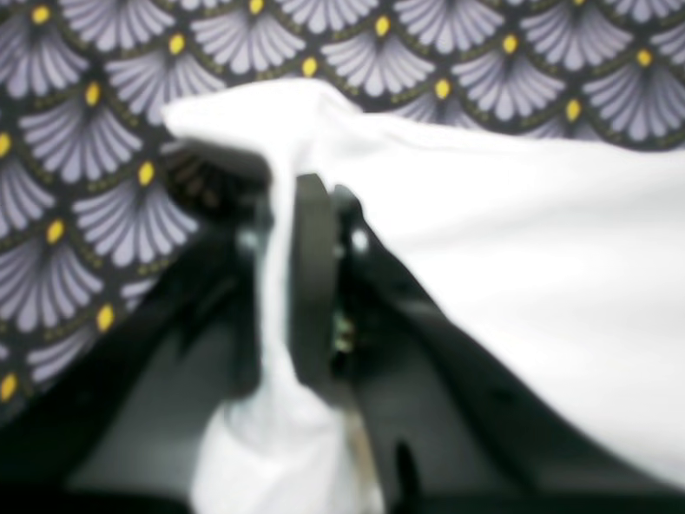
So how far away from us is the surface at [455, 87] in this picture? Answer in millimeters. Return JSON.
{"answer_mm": 141}
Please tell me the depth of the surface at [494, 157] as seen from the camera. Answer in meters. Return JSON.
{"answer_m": 0.127}
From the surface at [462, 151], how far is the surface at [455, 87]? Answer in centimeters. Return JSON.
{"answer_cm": 2.6}
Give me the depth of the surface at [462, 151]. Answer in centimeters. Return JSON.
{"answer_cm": 12.6}
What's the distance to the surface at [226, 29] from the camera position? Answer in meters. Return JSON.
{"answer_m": 0.135}
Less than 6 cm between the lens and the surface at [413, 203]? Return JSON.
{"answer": false}
